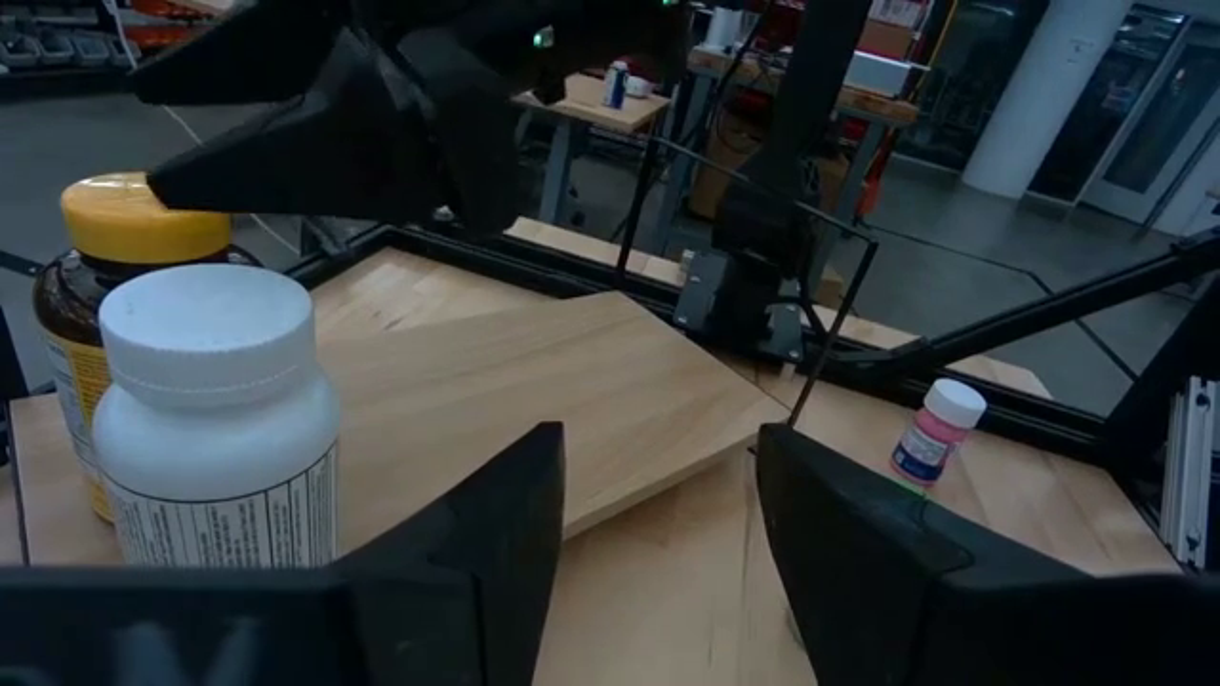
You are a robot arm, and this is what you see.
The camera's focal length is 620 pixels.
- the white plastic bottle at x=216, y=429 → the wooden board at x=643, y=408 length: 26.8 cm
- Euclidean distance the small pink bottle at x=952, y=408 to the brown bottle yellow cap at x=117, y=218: 48.6 cm
